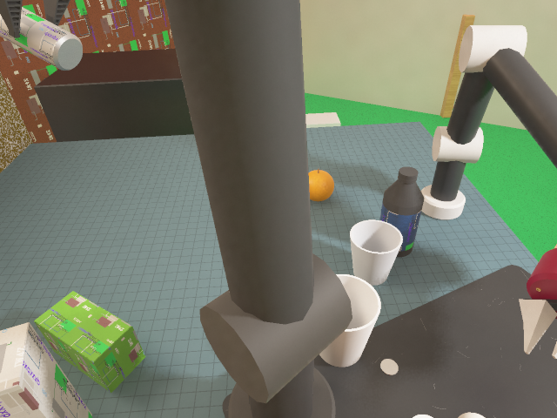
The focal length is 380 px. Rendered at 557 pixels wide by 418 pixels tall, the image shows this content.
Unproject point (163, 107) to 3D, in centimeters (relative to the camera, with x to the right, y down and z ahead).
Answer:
(-40.5, -35.6, 134.3)

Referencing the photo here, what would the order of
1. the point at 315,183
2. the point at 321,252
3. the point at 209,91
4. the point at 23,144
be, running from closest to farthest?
the point at 209,91, the point at 321,252, the point at 315,183, the point at 23,144

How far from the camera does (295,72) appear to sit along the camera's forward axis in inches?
8.44

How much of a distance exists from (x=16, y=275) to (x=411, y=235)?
702mm

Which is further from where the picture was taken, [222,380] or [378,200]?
[378,200]

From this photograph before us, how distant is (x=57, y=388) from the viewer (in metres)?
0.40

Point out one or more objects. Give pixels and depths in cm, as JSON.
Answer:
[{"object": "can", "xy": [45, 41], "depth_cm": 52.7}, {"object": "coin", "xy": [389, 367], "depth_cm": 51.3}, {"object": "box", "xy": [91, 340], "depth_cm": 48.4}, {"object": "cup", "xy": [377, 242], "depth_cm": 65.4}]

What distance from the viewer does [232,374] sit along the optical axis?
351 millimetres

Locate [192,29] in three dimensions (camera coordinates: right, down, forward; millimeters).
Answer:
(-43, -89, 189)

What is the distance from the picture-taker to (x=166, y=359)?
53.9cm

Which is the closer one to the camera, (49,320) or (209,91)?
(209,91)

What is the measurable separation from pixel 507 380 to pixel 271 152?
0.48m

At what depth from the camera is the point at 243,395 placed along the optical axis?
0.46 meters

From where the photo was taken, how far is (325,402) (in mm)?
445

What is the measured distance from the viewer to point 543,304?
16.21 inches

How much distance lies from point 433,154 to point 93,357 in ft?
2.13

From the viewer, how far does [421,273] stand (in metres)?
0.65

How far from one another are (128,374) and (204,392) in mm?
110
